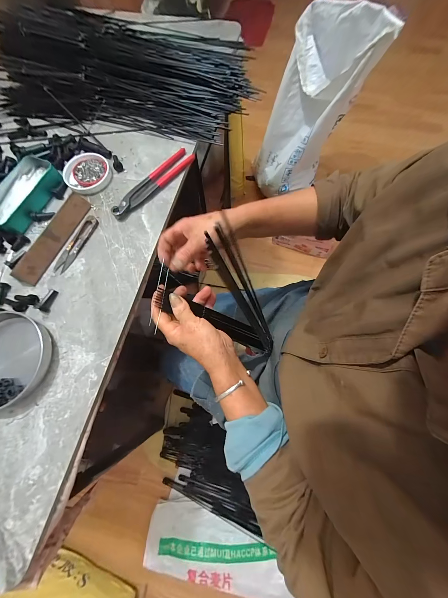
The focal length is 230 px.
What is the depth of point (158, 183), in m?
0.427
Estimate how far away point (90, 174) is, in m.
0.439
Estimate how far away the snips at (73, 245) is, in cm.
40.7
